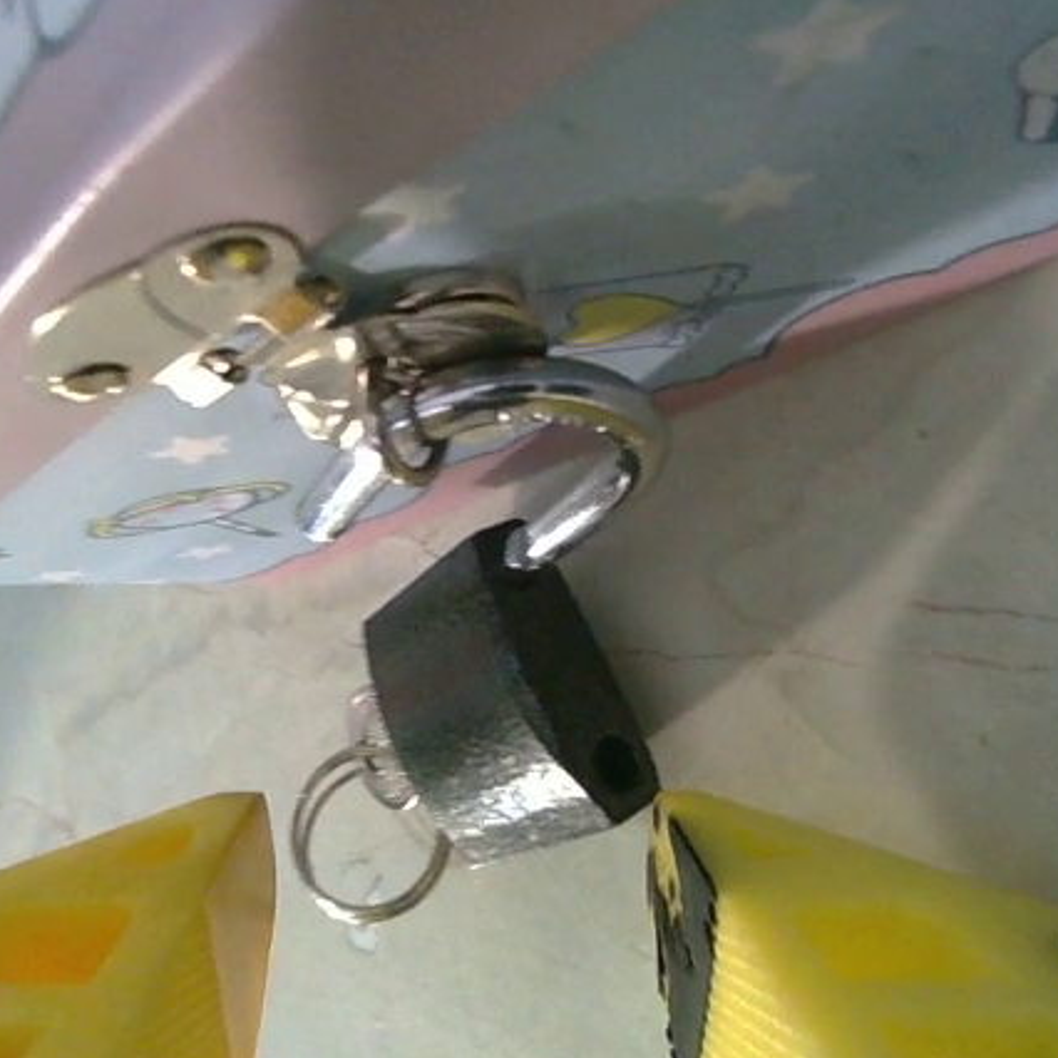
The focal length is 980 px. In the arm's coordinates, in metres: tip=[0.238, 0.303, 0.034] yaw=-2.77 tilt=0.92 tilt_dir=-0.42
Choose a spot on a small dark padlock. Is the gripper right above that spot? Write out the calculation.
Small dark padlock: pixel (500, 716)
Going straight down, the gripper lands at: (517, 828)
Error right in the image ≈ 0.002 m
Error up in the image ≈ 0.012 m
Image right, in the arm's axes = (cos(yaw), sin(yaw)) = (cos(-2.77), sin(-2.77)) = (-0.932, -0.363)
Image up, in the arm's axes = (-sin(yaw), cos(yaw)) = (0.363, -0.932)
Move = error right × image right + error up × image up = 0.002 × (-0.932, -0.363) + 0.012 × (0.363, -0.932) = (0.002, -0.012) m
Target = tip + move = (0.238, 0.303) + (0.002, -0.012) = (0.240, 0.291) m
Distance to move = √(0.002² + (-0.012)²) = 0.012 m
Lined up (within 0.02 m)? 0.012 < 0.02, so yes
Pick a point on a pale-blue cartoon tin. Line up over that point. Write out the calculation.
Pale-blue cartoon tin: pixel (406, 53)
Going straight down, the gripper lands at: (517, 828)
Error right in the image ≈ 0.037 m, ignoring height (the point only appears left of the landing spot because of the viewpoint)
Error up in the image ≈ 0.047 m
Image right, in the arm's axes = (cos(yaw), sin(yaw)) = (cos(-2.77), sin(-2.77)) = (-0.932, -0.363)
Image up, in the arm's axes = (-sin(yaw), cos(yaw)) = (0.363, -0.932)
Move = error right × image right + error up × image up = 0.037 × (-0.932, -0.363) + 0.047 × (0.363, -0.932) = (-0.017, -0.057) m
Target = tip + move = (0.238, 0.303) + (-0.017, -0.057) = (0.221, 0.246) m
Distance to move = √((-0.017)² + (-0.057)²) = 0.059 m
Lined up already (within 0.02 m)? 0.059 ≥ 0.02, so no
